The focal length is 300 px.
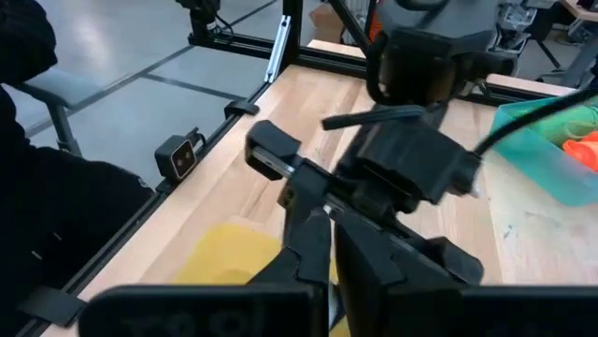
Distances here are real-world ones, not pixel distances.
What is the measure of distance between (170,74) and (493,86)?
7.736 feet

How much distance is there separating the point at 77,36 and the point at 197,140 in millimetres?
3329

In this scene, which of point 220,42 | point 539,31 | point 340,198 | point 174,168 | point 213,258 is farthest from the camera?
point 539,31

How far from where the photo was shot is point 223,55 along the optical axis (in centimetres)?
274.6

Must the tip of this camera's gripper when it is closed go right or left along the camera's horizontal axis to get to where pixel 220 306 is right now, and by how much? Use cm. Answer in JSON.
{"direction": "left", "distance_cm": 2.0}

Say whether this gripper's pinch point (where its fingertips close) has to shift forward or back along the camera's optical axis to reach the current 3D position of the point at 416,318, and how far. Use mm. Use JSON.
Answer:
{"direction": "back", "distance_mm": 64}

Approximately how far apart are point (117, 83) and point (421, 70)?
8.550 feet

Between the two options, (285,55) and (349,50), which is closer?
(285,55)

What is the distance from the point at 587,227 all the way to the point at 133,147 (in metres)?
1.900

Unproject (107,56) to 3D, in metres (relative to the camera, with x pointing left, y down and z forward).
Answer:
(1.660, -0.969, 2.569)

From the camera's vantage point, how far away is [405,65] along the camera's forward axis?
0.607ft

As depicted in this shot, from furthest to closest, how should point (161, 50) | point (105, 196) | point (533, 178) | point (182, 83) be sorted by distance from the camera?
point (161, 50)
point (182, 83)
point (105, 196)
point (533, 178)

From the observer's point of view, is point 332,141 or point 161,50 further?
point 161,50

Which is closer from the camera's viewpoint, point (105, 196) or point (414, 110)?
point (414, 110)

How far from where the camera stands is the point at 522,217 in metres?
0.408

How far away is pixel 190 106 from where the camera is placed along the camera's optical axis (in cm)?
207.8

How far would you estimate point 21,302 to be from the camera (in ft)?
0.930

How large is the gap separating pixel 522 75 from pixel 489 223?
3060 mm

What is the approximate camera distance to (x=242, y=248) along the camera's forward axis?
29.5cm

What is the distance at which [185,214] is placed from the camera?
378mm

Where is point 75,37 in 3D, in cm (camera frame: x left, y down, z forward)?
(212.2, -123.4, 280.1)

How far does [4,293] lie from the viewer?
1.494 ft

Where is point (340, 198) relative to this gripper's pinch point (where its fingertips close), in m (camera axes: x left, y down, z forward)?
(-0.016, 0.001, 0.088)

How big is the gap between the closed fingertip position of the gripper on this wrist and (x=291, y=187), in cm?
8.9

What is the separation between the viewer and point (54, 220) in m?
0.556

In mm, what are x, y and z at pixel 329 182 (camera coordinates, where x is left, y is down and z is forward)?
(-19, 9, 199)

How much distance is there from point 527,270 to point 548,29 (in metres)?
3.904
